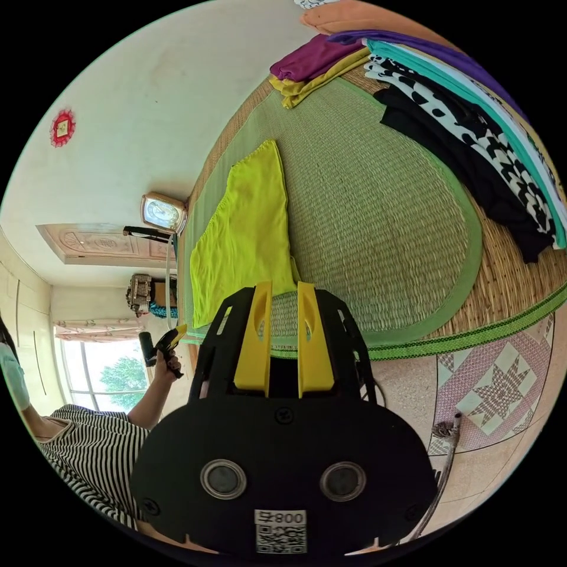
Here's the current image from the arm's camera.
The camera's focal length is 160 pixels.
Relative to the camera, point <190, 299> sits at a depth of 91 centimetres.
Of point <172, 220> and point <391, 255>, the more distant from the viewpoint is point <172, 220>.
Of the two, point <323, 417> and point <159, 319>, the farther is point <159, 319>.
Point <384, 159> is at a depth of 15 centimetres.
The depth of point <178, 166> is 84 centimetres.
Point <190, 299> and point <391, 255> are 103 centimetres apart.
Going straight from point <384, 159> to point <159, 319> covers 417 centimetres.
